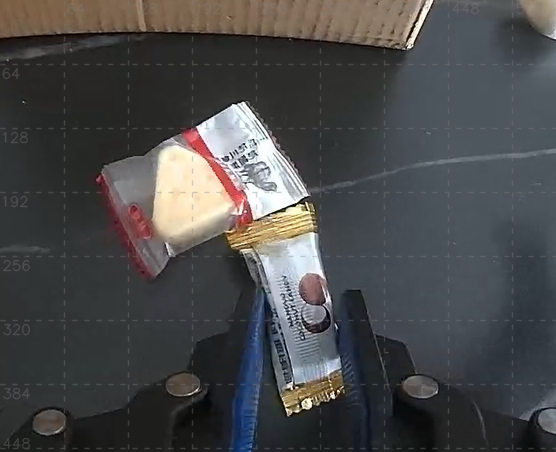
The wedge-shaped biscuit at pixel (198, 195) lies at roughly 5.4 inches from the camera.
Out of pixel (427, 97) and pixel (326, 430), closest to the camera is pixel (326, 430).
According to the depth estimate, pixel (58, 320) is 4.9 inches from the camera.
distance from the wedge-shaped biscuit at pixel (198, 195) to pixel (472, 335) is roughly 4.0 inches
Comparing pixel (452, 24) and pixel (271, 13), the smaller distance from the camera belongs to pixel (271, 13).
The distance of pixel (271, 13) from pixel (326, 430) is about 6.5 inches.
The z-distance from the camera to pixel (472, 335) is 5.3 inches.
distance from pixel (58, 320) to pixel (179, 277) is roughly 1.6 inches
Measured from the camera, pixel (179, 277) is 5.3 inches away.
